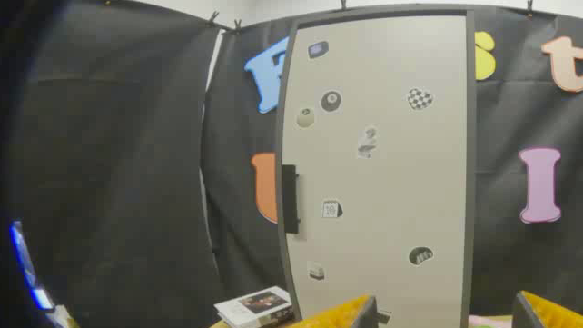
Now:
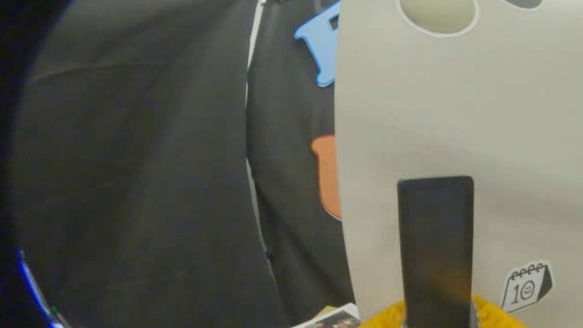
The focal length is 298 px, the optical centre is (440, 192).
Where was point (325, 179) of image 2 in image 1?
[261, 188]
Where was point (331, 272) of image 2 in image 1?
[261, 261]
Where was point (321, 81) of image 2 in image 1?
[262, 108]
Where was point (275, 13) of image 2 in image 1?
[232, 43]
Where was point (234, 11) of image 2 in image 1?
[199, 40]
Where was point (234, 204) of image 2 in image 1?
[189, 205]
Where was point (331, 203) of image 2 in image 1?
[265, 207]
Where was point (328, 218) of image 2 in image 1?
[262, 219]
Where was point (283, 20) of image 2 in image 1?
[238, 51]
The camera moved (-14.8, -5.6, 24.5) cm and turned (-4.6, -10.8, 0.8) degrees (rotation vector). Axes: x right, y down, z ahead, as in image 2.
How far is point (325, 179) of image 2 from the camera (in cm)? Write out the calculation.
In image 1: (261, 188)
Lens distortion: too large to triangulate
Estimated depth ≈ 88.4 cm
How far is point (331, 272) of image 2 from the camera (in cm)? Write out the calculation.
In image 1: (261, 261)
Lens distortion: too large to triangulate
Estimated depth ≈ 92.1 cm
